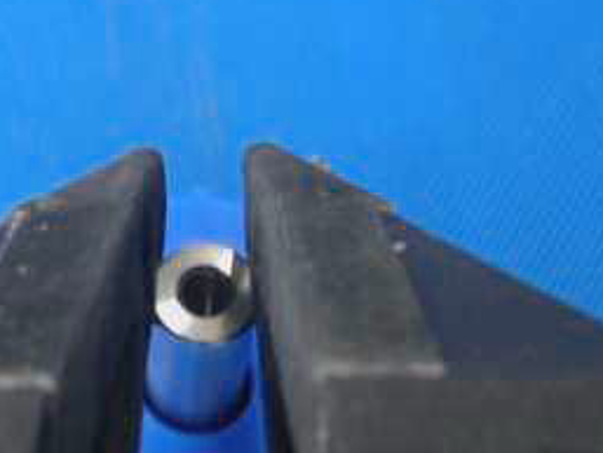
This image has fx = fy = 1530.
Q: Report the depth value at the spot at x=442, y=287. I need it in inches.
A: 4.1
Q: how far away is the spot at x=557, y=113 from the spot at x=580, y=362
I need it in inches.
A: 6.7
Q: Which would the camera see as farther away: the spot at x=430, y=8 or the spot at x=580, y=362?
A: spot at x=430, y=8
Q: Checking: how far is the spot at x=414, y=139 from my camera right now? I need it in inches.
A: 9.8
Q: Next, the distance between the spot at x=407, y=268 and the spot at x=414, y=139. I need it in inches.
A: 5.6
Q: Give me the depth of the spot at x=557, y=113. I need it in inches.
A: 10.0
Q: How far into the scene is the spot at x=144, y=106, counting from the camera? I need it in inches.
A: 9.6
